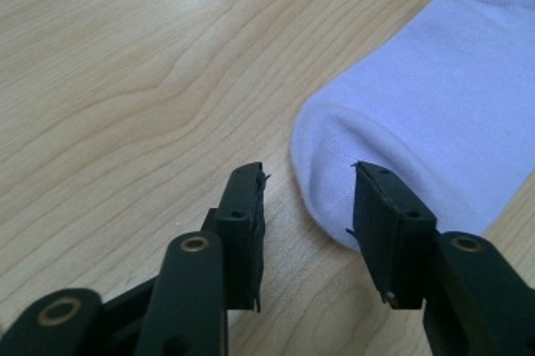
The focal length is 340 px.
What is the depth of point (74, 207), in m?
0.123
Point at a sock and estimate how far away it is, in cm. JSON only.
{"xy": [452, 108], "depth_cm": 14.3}
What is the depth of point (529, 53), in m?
0.157
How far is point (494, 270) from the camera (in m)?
0.060
